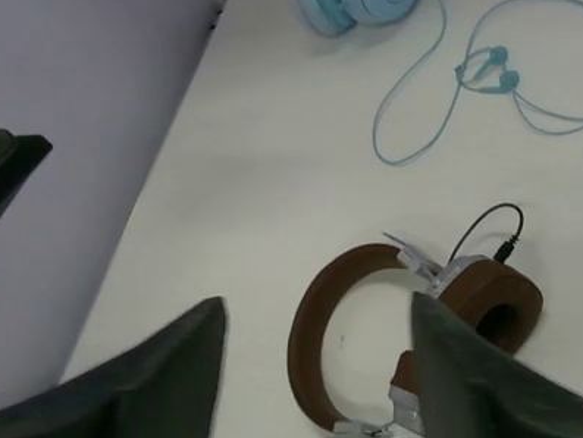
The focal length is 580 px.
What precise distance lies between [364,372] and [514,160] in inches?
8.08

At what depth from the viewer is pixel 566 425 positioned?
65 mm

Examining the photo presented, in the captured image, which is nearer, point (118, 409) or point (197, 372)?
point (118, 409)

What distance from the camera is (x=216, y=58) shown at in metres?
0.86

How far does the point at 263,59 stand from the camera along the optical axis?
771 millimetres

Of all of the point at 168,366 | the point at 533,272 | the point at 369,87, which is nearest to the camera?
the point at 168,366

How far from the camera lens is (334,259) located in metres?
0.49

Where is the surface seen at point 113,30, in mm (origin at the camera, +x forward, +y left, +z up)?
(876, 259, 276)

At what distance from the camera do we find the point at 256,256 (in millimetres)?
607

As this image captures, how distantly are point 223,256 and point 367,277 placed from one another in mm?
203

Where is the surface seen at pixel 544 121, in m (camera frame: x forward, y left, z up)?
(0.444, -0.199, 0.077)

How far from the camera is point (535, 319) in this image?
1.221ft

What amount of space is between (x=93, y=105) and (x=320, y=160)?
0.41 m

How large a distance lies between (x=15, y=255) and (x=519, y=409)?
32.09 inches

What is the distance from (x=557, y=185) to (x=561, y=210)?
0.02 m

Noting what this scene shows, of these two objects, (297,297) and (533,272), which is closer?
(533,272)

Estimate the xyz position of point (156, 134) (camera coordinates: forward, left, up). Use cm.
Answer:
(92.4, 20.9, 13.1)

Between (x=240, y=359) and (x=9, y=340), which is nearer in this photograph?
(x=240, y=359)

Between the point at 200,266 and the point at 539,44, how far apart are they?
41.6 centimetres

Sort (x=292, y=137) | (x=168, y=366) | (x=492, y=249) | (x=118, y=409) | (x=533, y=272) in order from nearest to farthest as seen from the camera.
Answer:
(x=118, y=409)
(x=168, y=366)
(x=533, y=272)
(x=492, y=249)
(x=292, y=137)

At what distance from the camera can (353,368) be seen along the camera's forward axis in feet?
1.52

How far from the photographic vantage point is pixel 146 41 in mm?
912

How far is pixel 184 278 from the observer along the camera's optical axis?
2.213 feet
